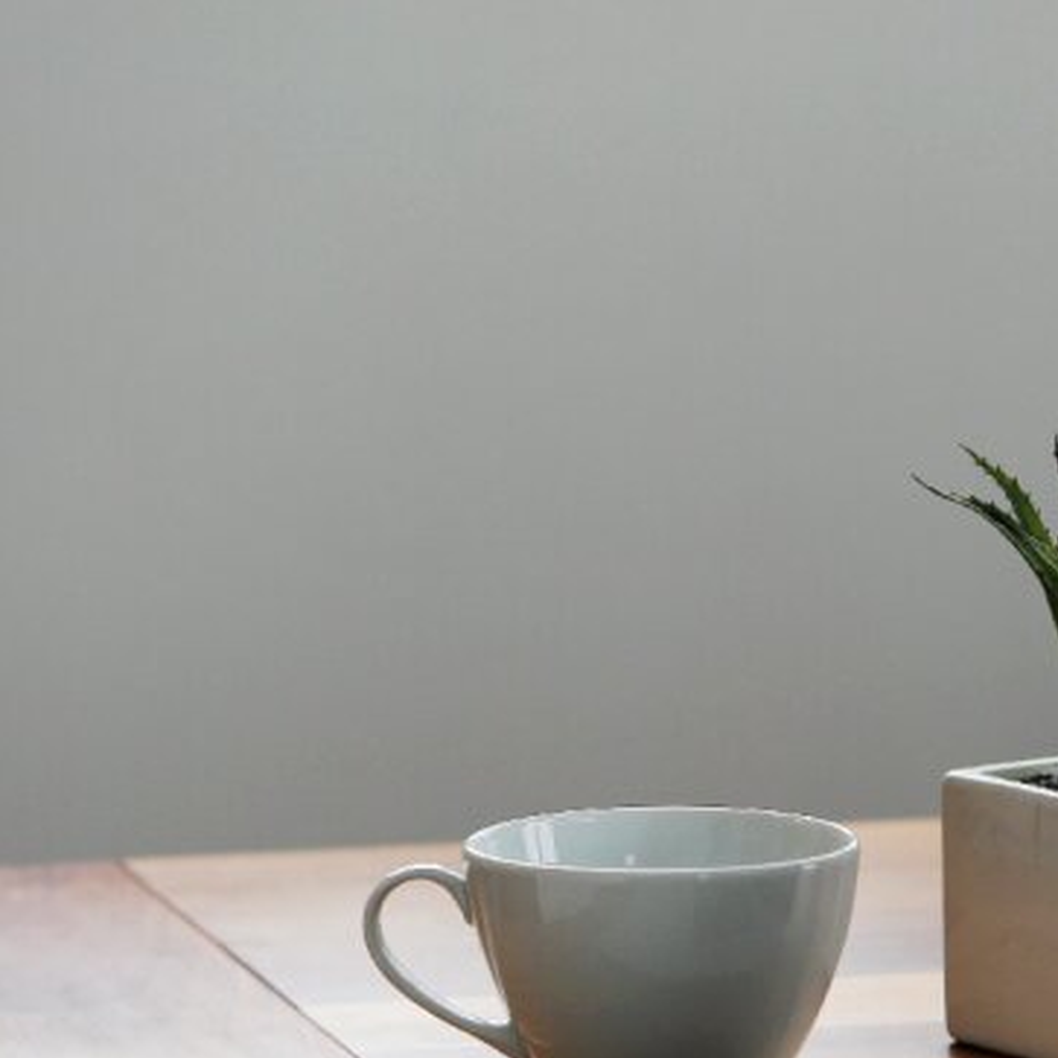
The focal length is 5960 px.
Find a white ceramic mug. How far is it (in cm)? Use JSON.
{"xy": [645, 954], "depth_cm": 146.2}
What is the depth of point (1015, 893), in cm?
157.2
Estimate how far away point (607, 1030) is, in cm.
146.4
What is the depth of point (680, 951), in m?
1.46
